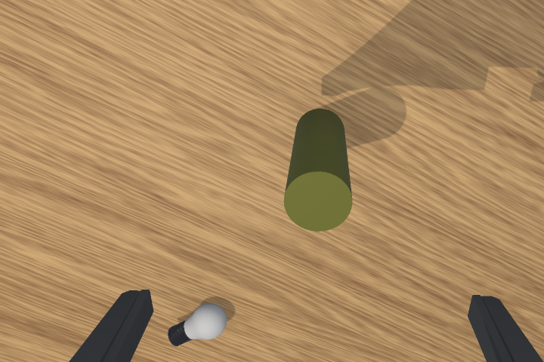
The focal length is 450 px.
<question>What's the offset between my fingertips and the bulb, per axis of my own frame? No need to be exact. Don't use digits.</question>
<answer>Left six centimetres; down eleven centimetres; forward ten centimetres</answer>
<question>Gripper needs to go left or right to reach point (265, 166)?</question>
<answer>Left</answer>
<question>need to line the fingers up with point (452, 287), which way, left or right?</question>
<answer>Right</answer>
<question>Tell me whether the jaws would still fall short of the cylinder once pushed 10 centimetres along their axis.</question>
<answer>Nope</answer>
<question>Must the end effector translate rightward to align with point (352, 155)?</question>
<answer>Yep</answer>
